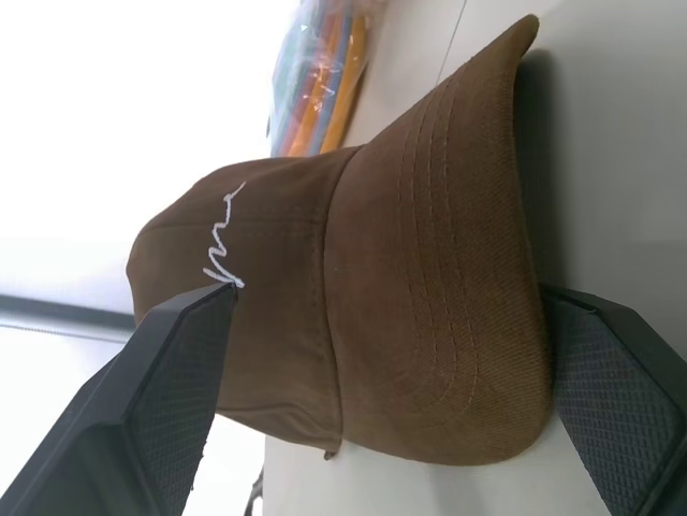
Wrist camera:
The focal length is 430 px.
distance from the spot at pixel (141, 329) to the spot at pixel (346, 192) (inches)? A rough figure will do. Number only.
4
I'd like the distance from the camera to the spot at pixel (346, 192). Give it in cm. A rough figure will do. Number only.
16
